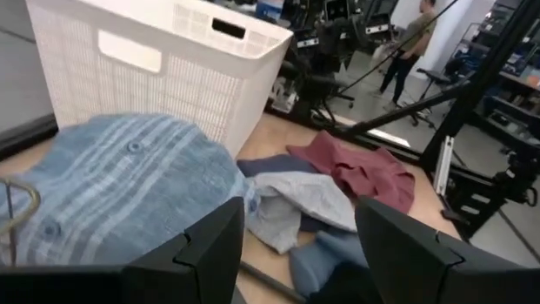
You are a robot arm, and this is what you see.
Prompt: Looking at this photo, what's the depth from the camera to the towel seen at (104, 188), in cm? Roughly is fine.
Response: About 24 centimetres.

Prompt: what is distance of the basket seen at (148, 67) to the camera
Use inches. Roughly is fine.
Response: Looks like 13 inches.

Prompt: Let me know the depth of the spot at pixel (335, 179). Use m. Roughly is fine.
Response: The camera is 0.54 metres from the spot at pixel (335, 179).

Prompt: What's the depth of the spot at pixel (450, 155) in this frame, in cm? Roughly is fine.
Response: Close to 69 centimetres.

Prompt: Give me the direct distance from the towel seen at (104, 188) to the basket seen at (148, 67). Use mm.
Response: About 166 millimetres, straight-line.

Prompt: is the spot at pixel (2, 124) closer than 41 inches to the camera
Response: no

